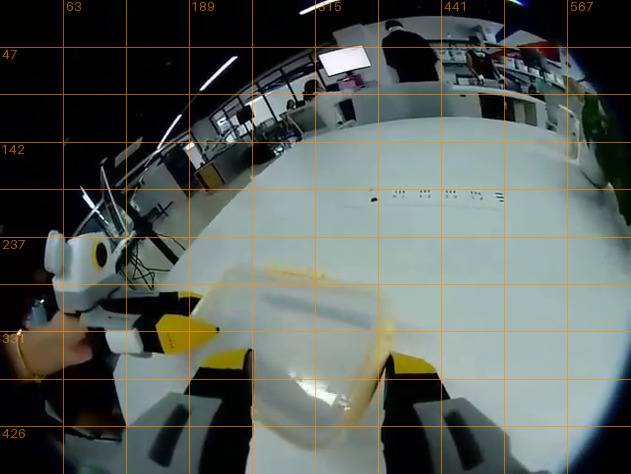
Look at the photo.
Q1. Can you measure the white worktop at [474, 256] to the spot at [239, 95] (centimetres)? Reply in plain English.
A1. I'd say 653 cm.

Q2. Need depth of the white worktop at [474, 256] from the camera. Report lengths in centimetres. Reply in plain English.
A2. 18 cm or so.

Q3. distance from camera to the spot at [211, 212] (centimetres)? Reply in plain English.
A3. It's roughly 319 cm from the lens.

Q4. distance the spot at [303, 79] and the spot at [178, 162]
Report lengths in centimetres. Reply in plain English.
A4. roughly 421 cm

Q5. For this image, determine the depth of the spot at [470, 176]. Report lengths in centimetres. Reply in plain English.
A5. About 27 cm from the camera.

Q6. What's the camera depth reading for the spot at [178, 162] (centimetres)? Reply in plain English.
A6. Approximately 468 cm.

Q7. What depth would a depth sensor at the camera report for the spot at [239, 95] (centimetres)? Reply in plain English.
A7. The camera is 434 cm from the spot at [239, 95].

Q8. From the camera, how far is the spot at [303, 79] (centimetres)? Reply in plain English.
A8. 397 cm or so.

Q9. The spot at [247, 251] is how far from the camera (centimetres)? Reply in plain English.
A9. The spot at [247, 251] sits about 37 cm away.

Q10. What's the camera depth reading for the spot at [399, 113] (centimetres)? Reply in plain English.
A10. Depth: 65 cm.

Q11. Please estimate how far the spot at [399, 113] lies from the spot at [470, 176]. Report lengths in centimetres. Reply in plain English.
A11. Straight line: 58 cm.

